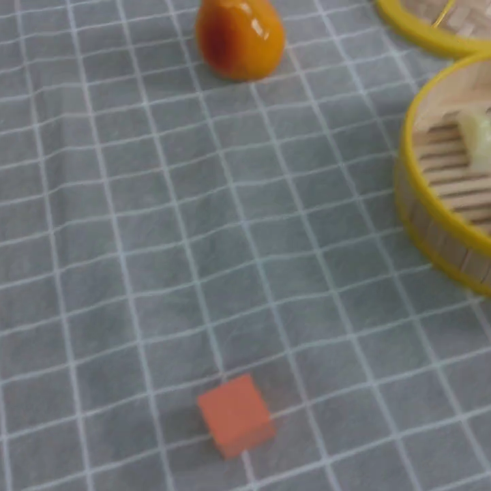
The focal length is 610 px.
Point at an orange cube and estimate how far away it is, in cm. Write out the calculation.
Pixel: (234, 410)
Edge pixels: (221, 385), (251, 446)
Size in pixels = sqrt((251 - 221)^2 + (446 - 385)^2) = 68 px
Actual size: about 4.3 cm
Distance from the camera = focal length * actual size / size in pixels = 610 * 4.3 / 68 = 38.6 cm
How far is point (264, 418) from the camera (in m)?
0.377
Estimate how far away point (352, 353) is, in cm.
43.4
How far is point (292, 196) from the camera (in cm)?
50.8
